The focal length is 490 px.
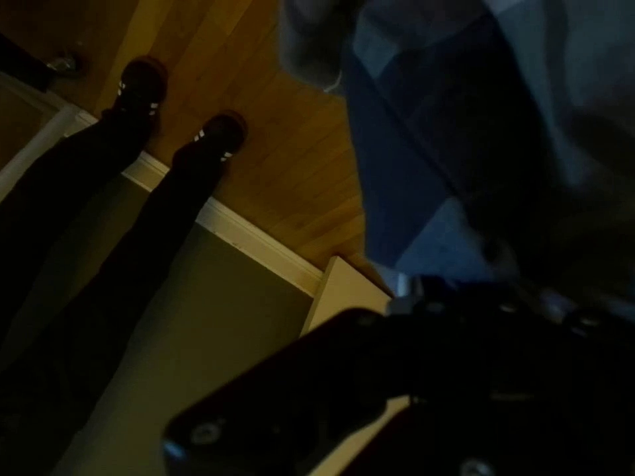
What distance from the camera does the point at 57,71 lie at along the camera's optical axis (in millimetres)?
1359

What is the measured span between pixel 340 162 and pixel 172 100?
49.7 cm

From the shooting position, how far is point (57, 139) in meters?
1.509

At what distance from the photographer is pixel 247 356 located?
1.645m

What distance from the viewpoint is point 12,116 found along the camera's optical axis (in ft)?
5.409

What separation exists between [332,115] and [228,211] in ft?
2.203

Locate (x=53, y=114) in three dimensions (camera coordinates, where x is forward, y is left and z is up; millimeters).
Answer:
(1569, 813, 382)

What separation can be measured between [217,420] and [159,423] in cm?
151.6

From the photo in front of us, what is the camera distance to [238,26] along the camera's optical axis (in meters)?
1.106

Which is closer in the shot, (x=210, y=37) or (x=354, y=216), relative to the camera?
(x=210, y=37)

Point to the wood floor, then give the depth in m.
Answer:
(284, 151), 1.399 m

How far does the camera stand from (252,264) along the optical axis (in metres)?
1.760

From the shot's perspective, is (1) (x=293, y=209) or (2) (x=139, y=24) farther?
(1) (x=293, y=209)

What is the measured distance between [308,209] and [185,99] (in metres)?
0.497

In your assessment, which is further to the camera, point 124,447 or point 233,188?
point 233,188

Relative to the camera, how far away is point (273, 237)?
180.0 cm

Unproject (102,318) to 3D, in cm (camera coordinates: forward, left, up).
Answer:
(109.4, 46.6, -17.5)

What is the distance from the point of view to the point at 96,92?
4.793ft
